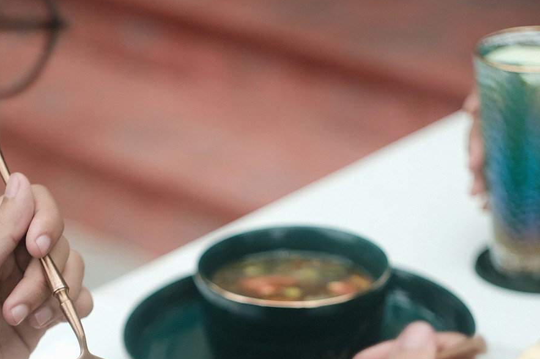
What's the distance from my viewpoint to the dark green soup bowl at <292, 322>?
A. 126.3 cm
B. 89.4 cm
B
